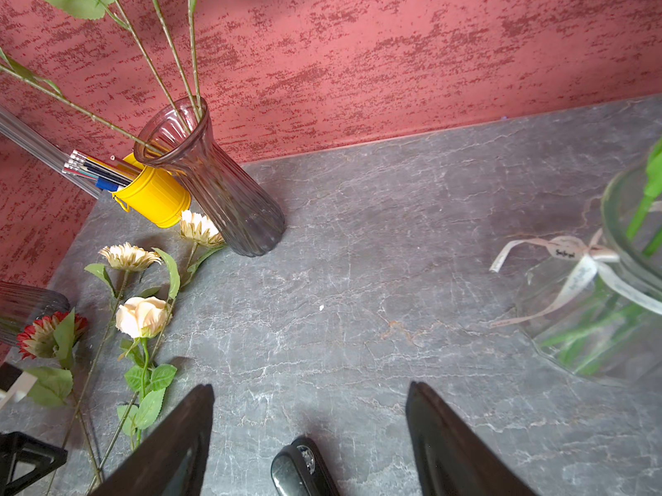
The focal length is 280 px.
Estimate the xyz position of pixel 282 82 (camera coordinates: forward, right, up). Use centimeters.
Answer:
(44.1, -8.0, 25.1)

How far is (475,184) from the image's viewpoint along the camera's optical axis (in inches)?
15.93

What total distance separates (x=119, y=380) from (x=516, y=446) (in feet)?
1.711

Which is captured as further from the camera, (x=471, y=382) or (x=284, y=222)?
(x=284, y=222)

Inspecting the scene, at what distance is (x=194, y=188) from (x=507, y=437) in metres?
0.410

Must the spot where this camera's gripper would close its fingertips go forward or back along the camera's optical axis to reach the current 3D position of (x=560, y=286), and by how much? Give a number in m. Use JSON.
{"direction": "forward", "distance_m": 0.127}

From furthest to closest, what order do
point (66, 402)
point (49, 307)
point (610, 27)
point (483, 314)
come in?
point (49, 307), point (66, 402), point (610, 27), point (483, 314)

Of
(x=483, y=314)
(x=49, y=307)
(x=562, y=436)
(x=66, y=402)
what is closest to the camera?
(x=562, y=436)

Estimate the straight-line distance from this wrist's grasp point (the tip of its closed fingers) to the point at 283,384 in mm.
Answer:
281

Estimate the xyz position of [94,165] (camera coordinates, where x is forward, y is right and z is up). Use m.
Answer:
(0.437, -0.404, 0.132)

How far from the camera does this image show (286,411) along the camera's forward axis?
0.334m

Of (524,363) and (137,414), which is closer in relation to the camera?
(524,363)

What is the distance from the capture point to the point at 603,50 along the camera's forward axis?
37.8cm

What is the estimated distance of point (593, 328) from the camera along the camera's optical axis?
218 millimetres

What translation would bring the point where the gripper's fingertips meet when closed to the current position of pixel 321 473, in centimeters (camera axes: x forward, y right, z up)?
(18.8, -0.3, -16.2)

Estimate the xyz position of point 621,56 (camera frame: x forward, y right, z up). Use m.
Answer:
(0.383, 0.364, 0.227)

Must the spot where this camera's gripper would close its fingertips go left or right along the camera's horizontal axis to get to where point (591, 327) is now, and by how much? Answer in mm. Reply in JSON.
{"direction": "right", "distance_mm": 193}

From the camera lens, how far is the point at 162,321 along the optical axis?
0.421 meters

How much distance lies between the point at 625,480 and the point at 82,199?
1.063m

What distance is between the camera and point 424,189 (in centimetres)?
42.3

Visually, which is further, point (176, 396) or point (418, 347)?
point (176, 396)

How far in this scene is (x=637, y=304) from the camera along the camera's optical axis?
185 millimetres

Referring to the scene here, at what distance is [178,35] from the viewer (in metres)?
0.389

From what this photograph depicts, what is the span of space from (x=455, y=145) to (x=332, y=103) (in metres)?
0.206

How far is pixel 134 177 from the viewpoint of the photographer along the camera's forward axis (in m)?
0.484

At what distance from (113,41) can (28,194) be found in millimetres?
454

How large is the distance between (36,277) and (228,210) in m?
0.624
